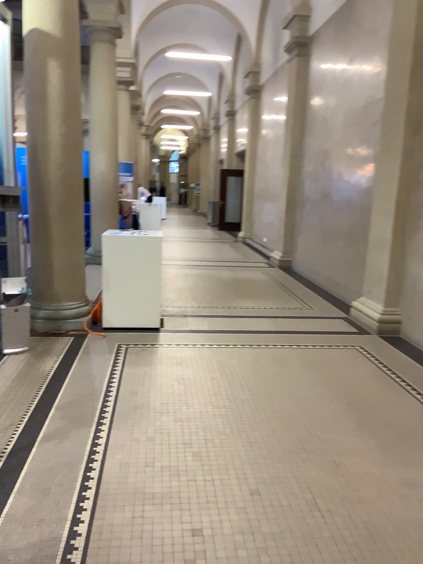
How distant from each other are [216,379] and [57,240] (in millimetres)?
2169

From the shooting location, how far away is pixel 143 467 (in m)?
2.52

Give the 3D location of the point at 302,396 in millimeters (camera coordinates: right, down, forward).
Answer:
(682, 904, 3494)

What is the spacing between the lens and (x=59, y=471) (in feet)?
8.03

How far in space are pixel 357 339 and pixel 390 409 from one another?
62.4 inches

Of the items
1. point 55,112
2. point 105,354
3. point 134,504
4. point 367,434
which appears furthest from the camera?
point 55,112

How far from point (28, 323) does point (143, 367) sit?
4.07 feet

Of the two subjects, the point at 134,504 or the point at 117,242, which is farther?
the point at 117,242

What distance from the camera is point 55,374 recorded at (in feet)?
12.1

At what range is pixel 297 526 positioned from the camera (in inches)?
83.8

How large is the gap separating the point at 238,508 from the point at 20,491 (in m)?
1.06

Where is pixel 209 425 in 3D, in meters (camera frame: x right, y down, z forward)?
(-0.01, 0.96, 3.00)

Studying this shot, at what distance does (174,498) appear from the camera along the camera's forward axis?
2279mm

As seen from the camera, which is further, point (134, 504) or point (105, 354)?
point (105, 354)

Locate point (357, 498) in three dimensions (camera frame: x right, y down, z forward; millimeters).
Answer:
(735, 1117, 2348)

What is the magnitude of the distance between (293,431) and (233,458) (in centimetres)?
51

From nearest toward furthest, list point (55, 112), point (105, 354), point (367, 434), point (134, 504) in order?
point (134, 504) < point (367, 434) < point (105, 354) < point (55, 112)

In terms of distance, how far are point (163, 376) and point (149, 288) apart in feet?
4.31

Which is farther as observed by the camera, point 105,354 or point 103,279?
point 103,279

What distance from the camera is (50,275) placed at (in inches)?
185

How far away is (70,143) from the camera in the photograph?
455cm

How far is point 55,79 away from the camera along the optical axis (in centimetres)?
442

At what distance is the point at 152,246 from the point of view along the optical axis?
4.74 m
